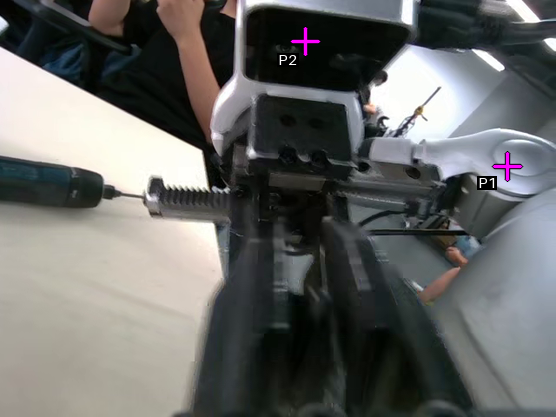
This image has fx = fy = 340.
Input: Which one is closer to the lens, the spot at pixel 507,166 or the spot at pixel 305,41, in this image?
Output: spot at pixel 305,41
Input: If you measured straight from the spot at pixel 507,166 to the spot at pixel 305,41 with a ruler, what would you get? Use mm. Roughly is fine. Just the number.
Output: 240
